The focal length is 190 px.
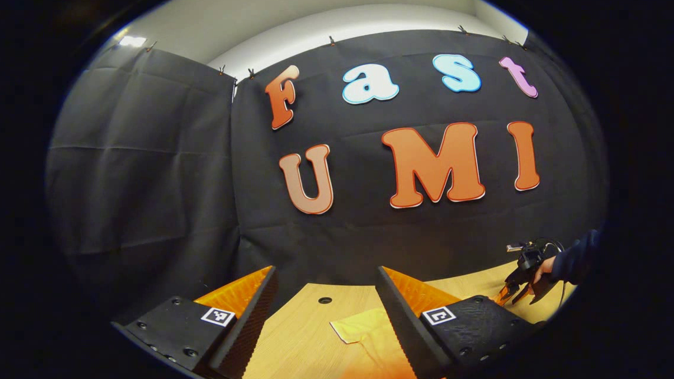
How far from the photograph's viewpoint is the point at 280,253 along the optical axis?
642 millimetres

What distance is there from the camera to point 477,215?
409 mm

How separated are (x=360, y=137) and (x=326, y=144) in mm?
106

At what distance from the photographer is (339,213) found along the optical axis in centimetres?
54.3

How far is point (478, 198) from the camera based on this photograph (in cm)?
40.1

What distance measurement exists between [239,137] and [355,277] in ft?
2.398

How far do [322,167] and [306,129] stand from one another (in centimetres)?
15.8

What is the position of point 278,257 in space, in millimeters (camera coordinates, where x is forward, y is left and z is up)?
(648, 219, -296)

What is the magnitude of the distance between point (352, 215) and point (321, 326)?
0.348 meters

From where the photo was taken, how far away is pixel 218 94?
23.67 inches

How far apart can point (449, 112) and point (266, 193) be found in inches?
25.74

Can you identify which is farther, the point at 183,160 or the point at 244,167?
the point at 244,167

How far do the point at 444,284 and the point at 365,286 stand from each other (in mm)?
244

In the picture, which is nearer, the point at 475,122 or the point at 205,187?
the point at 475,122

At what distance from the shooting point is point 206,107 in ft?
1.840

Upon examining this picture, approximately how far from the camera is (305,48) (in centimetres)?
54.0

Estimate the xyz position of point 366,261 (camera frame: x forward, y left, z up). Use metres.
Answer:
(0.514, -0.090, -0.242)

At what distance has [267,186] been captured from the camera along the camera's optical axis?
2.092 ft

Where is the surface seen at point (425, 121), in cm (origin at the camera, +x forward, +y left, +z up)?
(42.9, -23.7, 20.3)

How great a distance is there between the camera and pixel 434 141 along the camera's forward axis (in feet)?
1.406
